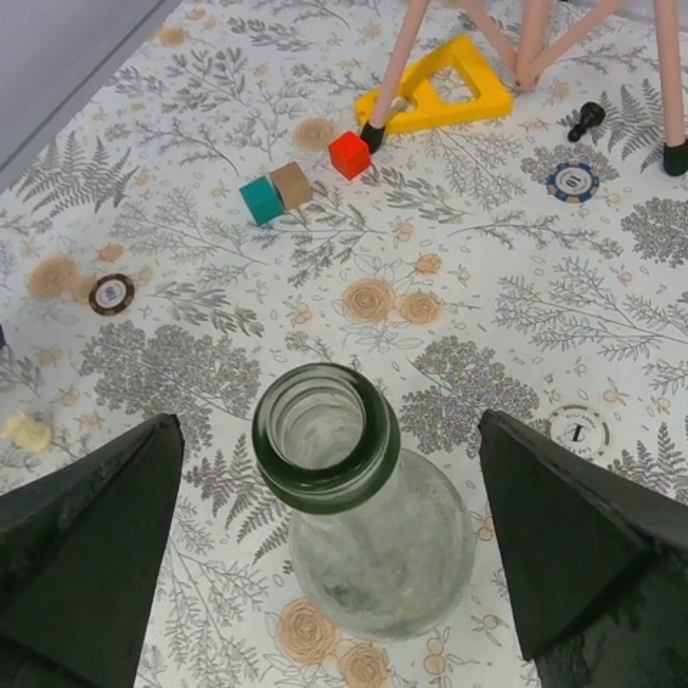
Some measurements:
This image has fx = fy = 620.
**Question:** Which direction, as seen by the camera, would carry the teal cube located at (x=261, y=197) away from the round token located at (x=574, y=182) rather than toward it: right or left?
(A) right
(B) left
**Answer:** (B) left

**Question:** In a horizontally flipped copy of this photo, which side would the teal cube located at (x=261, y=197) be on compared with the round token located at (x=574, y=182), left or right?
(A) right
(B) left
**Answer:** (A) right

